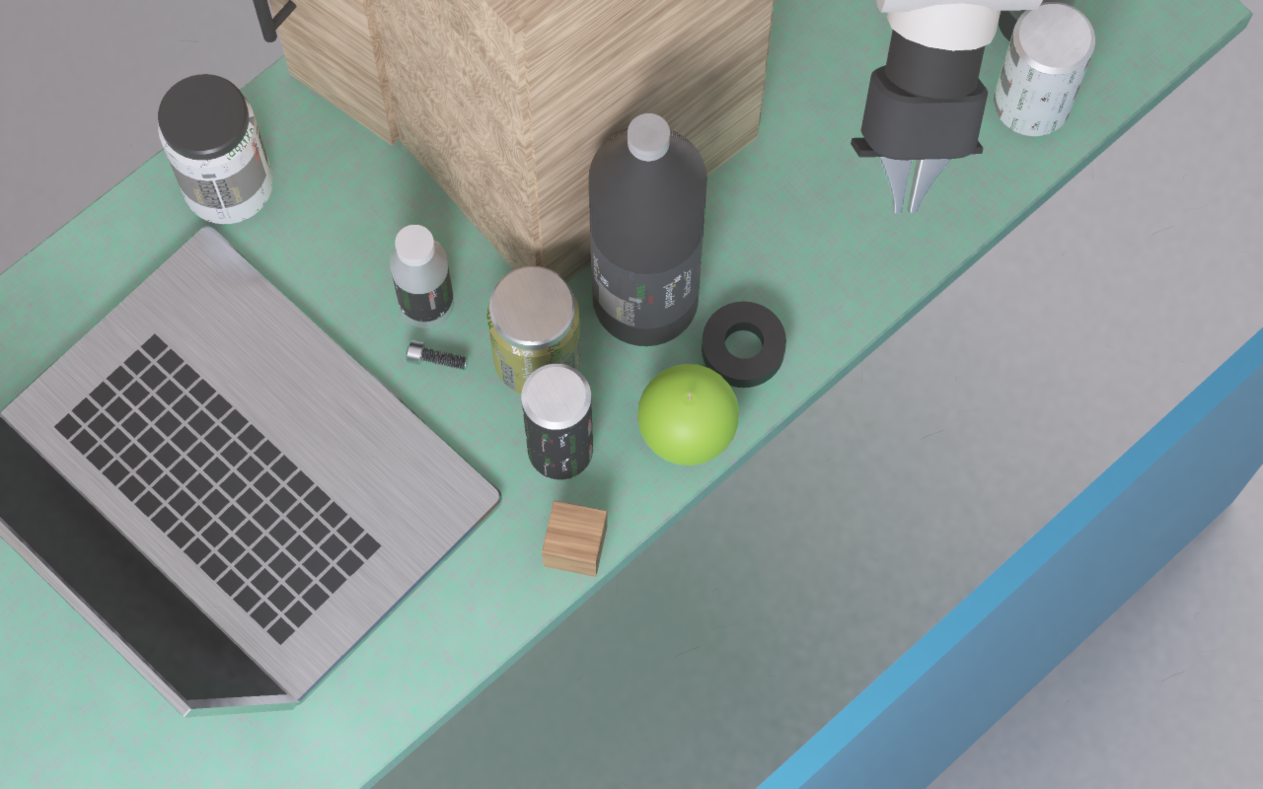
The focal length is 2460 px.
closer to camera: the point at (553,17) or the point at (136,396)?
The point at (553,17)
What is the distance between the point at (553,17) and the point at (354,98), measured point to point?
About 0.46m
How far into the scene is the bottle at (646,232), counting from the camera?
About 1.81m
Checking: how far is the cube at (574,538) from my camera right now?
About 1.92m
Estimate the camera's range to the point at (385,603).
About 1.94m
